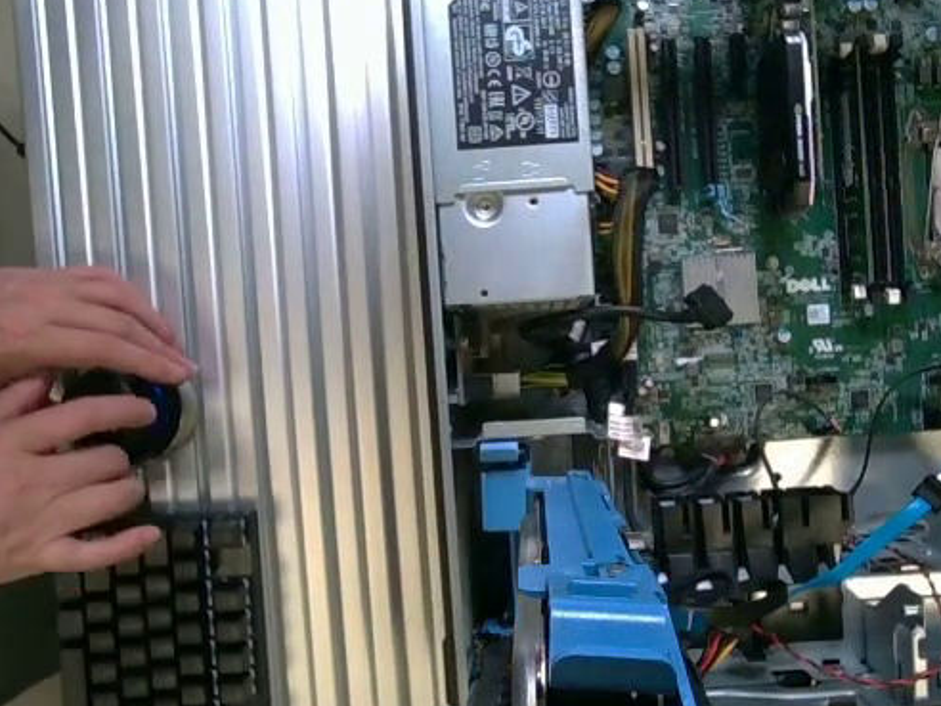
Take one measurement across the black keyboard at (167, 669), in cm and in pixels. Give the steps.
Actual span ~ 12.2 cm
Edge pixels: (64, 677), (263, 663)
Span in pixels = sqrt((263 - 64)**2 + (677 - 663)**2) = 199 px
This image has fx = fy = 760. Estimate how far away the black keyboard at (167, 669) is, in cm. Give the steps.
Distance from the camera = focal length * actual span / span in pixels = 760 * 12.2 / 199 = 46.6 cm
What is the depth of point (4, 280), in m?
0.423
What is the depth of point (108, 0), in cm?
48.4
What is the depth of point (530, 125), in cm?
31.2
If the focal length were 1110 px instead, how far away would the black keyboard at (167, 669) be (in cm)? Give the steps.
Distance from the camera = focal length * actual span / span in pixels = 1110 * 12.2 / 199 = 68.1 cm
